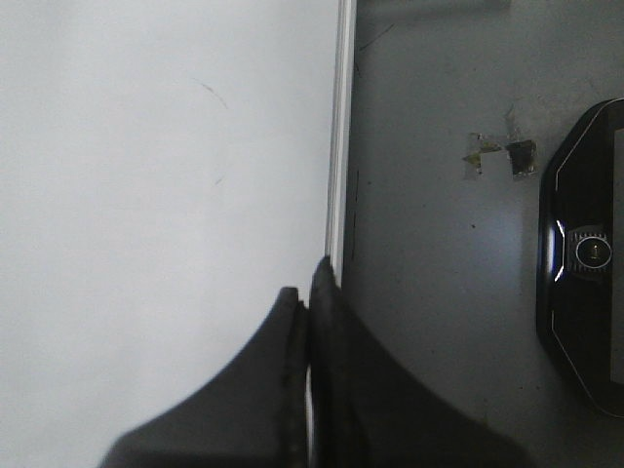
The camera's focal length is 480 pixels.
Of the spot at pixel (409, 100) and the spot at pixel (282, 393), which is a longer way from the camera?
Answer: the spot at pixel (409, 100)
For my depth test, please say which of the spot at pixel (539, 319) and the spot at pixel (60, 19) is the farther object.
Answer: the spot at pixel (539, 319)
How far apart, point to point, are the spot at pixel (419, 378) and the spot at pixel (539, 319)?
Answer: 0.262 m
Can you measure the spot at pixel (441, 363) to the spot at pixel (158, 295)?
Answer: 0.803 m
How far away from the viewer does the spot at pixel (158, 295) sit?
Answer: 0.292 m
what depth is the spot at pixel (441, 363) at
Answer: 0.967 m
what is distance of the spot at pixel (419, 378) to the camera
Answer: 0.979 m
